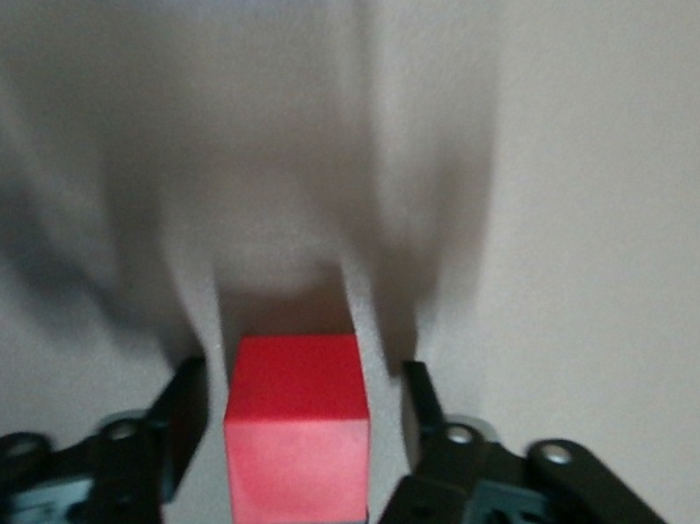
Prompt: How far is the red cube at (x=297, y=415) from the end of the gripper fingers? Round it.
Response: 0.05 metres.

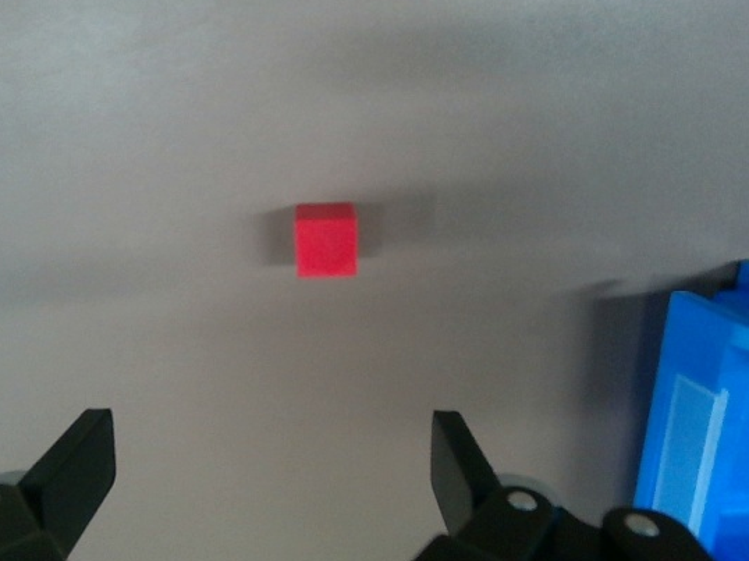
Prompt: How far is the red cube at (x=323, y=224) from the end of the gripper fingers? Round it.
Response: 0.16 metres.

